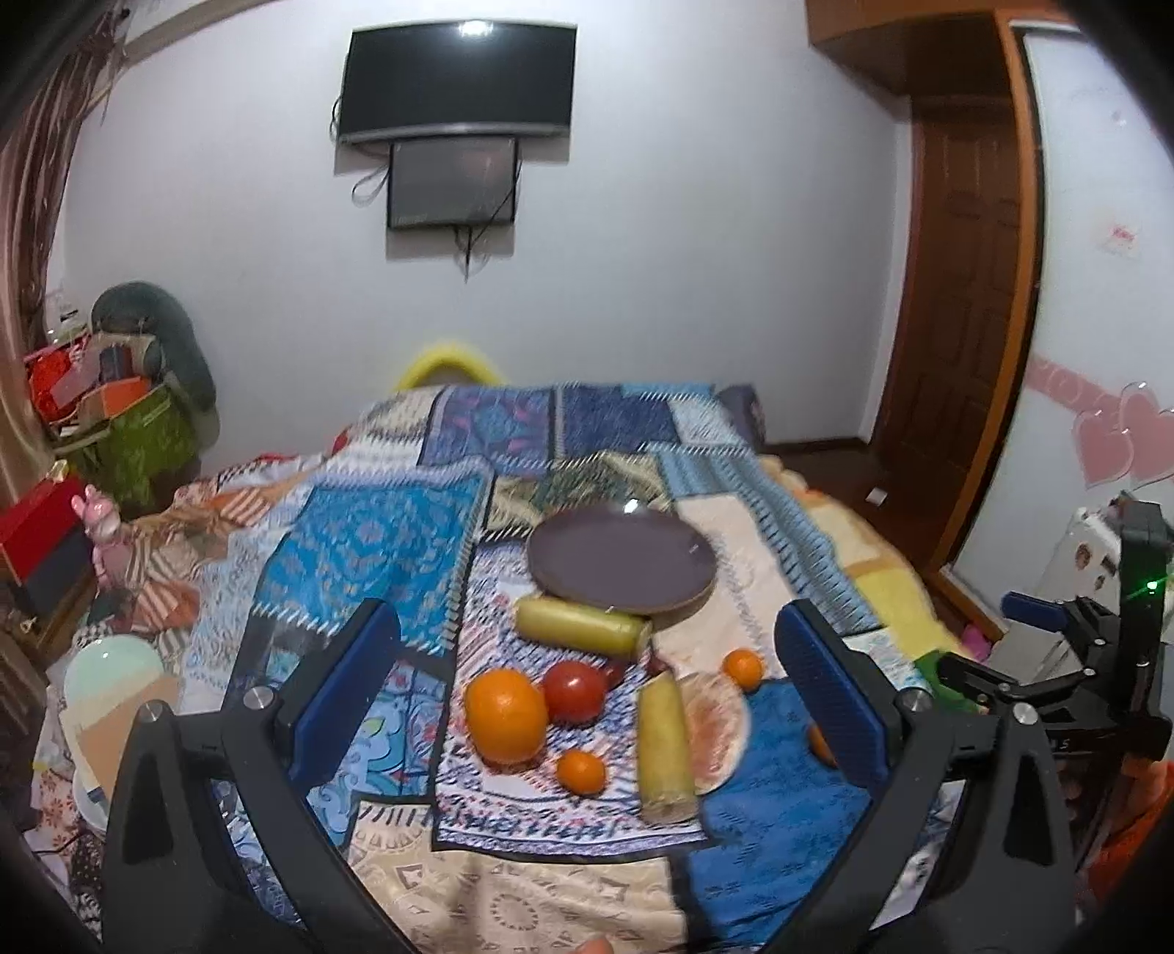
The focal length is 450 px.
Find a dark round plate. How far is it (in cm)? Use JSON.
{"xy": [642, 561], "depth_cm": 46.0}
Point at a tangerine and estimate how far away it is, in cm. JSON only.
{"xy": [503, 704], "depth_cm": 24.7}
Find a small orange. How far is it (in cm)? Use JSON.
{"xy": [580, 773], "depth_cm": 23.3}
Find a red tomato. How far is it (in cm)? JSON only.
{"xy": [572, 687], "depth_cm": 28.6}
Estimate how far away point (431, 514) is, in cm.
50.0
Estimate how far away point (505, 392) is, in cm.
79.7
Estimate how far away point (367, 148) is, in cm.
100.3
